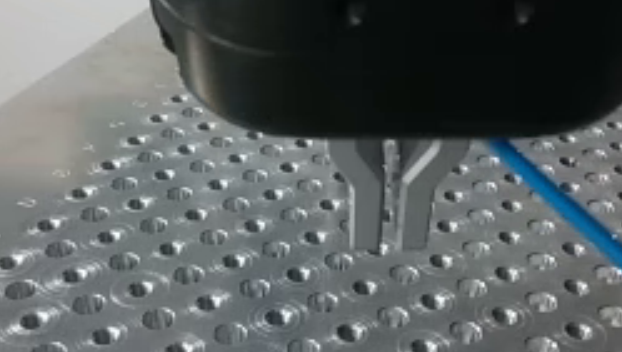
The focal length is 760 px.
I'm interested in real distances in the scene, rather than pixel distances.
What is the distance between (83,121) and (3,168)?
0.141ft

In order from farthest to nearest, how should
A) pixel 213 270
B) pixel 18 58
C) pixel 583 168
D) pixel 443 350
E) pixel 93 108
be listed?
pixel 18 58
pixel 93 108
pixel 583 168
pixel 213 270
pixel 443 350

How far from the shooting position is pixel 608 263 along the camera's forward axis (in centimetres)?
23.4

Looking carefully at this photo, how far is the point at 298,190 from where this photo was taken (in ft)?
0.865

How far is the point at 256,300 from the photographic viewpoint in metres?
0.212

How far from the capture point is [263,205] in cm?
25.4

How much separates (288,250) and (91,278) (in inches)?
2.29

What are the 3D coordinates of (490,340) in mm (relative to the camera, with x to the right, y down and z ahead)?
(48, 44, 202)

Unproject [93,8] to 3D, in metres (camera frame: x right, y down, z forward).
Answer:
(-0.391, -0.301, 1.392)

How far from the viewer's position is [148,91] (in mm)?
328

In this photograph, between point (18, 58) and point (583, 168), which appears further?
point (18, 58)

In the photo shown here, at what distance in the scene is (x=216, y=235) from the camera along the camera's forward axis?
238 millimetres

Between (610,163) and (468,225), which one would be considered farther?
(610,163)

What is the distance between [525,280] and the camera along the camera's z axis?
8.86 inches

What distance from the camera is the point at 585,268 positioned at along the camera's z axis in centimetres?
23.2

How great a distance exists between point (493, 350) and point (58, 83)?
0.221 m

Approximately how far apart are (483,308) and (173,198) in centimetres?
10.8

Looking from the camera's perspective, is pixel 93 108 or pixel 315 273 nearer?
pixel 315 273

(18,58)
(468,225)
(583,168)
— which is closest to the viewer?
(468,225)

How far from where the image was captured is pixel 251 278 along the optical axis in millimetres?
220

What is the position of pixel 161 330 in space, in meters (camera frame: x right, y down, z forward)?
(-0.039, 0.041, 0.200)

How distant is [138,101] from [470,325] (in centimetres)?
17.7

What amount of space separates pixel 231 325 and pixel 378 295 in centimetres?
4.3
